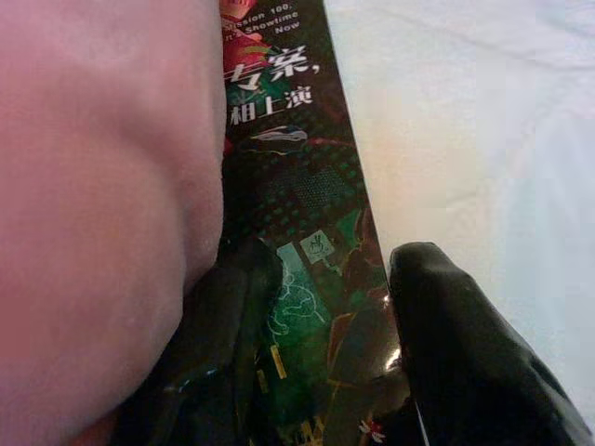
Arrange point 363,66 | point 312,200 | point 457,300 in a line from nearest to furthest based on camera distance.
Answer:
point 457,300 → point 312,200 → point 363,66

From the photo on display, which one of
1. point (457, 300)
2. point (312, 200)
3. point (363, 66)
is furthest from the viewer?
point (363, 66)

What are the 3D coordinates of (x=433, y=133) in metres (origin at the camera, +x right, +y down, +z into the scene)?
(0.050, -0.034, 0.139)

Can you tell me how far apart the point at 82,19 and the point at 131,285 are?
4.6 centimetres

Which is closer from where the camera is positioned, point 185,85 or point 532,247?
point 185,85

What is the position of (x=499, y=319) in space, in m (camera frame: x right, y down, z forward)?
(0.034, 0.016, 0.065)

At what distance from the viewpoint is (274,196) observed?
0.11m

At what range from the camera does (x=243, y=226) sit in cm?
11.2

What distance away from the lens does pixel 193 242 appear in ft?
0.24

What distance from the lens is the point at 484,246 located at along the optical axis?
0.398 feet

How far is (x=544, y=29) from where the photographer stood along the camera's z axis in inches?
6.16

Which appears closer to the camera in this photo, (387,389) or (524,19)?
(387,389)

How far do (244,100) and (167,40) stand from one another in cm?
5.7

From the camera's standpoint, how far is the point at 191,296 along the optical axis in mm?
70

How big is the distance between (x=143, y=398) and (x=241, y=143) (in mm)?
85

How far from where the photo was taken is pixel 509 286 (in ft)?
0.38

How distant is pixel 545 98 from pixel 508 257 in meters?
0.07

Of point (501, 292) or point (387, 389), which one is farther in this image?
point (501, 292)

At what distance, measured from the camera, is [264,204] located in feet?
0.37

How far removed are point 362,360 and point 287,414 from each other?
0.85 inches

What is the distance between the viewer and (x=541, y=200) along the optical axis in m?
0.13

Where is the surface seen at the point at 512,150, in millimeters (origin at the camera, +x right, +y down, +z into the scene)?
(77, -27, 135)

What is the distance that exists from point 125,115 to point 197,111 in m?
0.02
